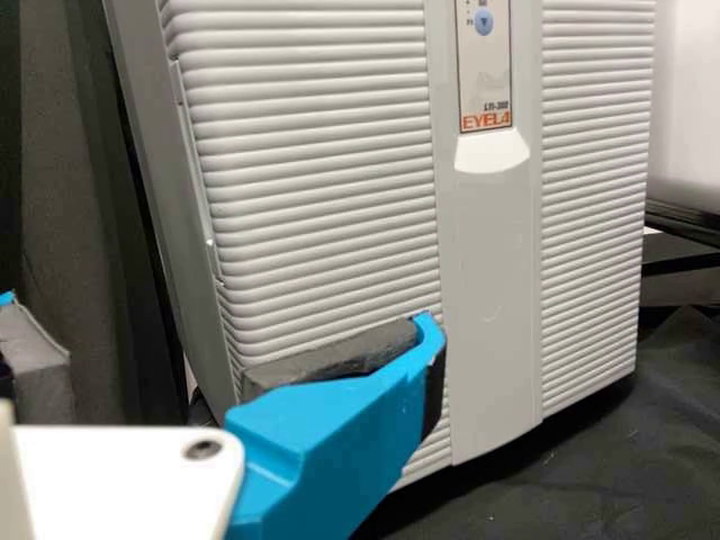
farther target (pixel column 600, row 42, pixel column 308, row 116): pixel column 600, row 42
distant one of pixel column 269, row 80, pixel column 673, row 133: pixel column 673, row 133
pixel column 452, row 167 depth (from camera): 11 inches
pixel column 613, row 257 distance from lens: 14 inches
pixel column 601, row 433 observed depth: 15 inches
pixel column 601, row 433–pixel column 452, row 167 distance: 9 inches
